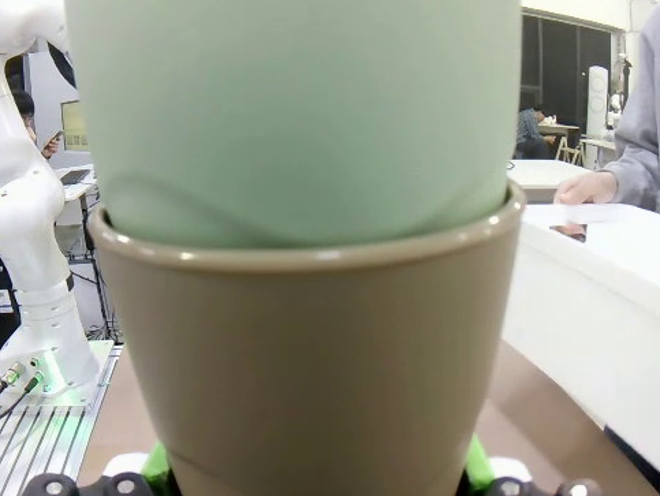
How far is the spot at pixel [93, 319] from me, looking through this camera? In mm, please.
I'd say 2396 millimeters.
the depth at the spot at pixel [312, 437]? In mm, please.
It's about 71 millimeters away.
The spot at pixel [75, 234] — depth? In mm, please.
I'd say 2314 millimeters.
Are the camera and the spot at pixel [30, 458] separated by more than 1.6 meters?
No
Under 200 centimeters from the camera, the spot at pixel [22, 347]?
Yes
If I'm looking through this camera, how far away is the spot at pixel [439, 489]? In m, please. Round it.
It's 0.09 meters away.
